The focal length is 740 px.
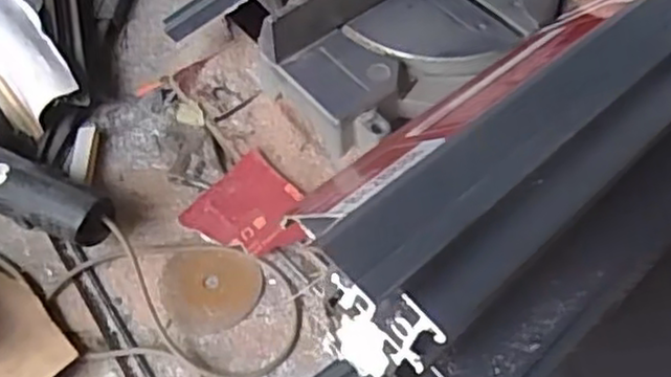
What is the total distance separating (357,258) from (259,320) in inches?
24.51

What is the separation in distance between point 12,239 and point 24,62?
21.4 cm

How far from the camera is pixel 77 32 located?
3.062 ft

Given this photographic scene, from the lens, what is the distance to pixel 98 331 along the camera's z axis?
74.9cm

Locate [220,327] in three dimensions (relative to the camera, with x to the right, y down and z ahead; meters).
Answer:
(-0.115, 0.137, 0.750)

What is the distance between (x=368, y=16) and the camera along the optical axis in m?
0.831

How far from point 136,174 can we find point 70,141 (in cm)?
9.5

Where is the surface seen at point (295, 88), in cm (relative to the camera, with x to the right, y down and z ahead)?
(-4.4, -11.0, 80.4)

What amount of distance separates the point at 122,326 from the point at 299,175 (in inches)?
9.32

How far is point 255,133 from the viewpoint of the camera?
848 millimetres

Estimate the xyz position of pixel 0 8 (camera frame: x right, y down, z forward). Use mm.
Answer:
(-419, -225, 912)

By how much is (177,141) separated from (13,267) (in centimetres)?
21.8

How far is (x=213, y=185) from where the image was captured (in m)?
0.821

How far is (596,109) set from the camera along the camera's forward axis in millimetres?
181

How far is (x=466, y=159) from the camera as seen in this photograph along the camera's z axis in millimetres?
165

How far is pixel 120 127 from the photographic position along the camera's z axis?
89.0cm

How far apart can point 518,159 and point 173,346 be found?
2.039 ft

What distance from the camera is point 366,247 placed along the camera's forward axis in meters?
0.150
